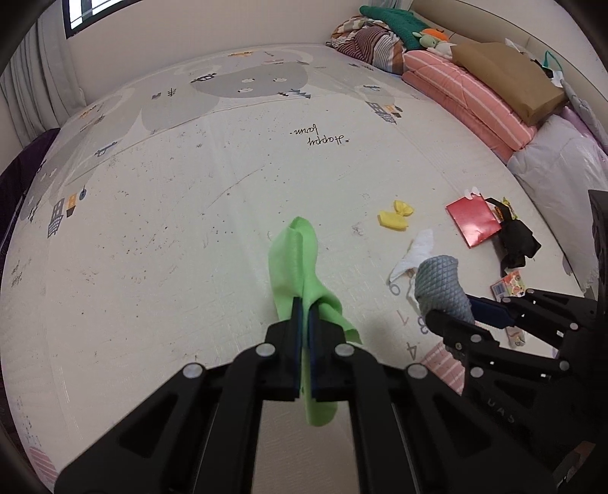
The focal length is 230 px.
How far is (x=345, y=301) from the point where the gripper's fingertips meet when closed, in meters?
0.152

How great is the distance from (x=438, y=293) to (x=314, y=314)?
90mm

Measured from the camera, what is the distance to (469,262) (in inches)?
12.46

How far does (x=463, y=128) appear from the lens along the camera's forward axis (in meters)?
0.581

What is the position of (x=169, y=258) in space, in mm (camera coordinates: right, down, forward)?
(-181, 15, 274)

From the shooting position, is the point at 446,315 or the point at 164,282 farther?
the point at 164,282

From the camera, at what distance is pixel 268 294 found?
10.38 inches

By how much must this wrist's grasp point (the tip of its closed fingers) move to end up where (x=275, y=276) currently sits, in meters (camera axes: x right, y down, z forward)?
(-0.017, -0.018, 0.004)

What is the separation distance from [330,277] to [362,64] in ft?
3.494

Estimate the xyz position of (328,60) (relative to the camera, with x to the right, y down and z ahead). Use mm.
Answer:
(99, -816, 779)

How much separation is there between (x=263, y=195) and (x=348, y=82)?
1.898 ft

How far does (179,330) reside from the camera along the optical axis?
231 millimetres

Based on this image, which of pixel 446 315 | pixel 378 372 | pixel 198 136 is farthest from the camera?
pixel 198 136

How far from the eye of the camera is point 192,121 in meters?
0.412

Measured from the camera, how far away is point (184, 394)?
0.181ft

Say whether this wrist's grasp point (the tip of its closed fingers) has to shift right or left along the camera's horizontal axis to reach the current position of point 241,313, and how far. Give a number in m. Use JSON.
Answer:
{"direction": "left", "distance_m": 0.072}

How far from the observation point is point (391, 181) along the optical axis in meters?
0.382

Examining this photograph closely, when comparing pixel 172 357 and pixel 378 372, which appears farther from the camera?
pixel 172 357

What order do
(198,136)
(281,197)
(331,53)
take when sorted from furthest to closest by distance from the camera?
(331,53)
(198,136)
(281,197)

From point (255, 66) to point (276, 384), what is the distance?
0.965 metres

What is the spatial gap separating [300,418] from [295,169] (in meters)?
0.354

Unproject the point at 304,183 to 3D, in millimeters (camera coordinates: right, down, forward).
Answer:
(-1, -99, 357)

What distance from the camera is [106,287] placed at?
0.787 ft

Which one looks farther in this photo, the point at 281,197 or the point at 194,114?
the point at 194,114

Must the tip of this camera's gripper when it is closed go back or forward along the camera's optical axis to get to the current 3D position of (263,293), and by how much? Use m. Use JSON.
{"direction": "forward", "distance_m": 0.133}

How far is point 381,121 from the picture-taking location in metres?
0.483

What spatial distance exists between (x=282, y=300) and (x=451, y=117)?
33.88 inches
